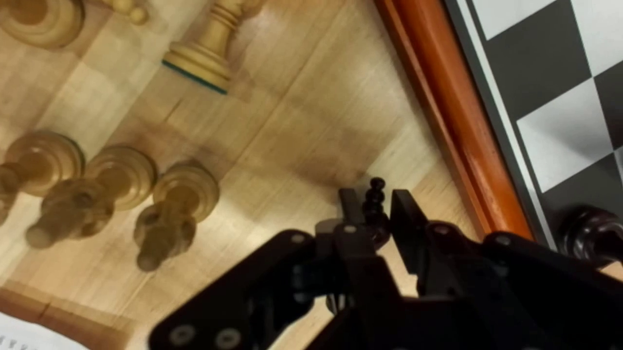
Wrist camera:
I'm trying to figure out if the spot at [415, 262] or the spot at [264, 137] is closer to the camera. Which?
spot at [415, 262]
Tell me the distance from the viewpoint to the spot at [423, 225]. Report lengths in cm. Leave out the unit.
13
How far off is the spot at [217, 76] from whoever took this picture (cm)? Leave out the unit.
13
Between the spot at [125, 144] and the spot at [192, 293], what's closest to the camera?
spot at [125, 144]
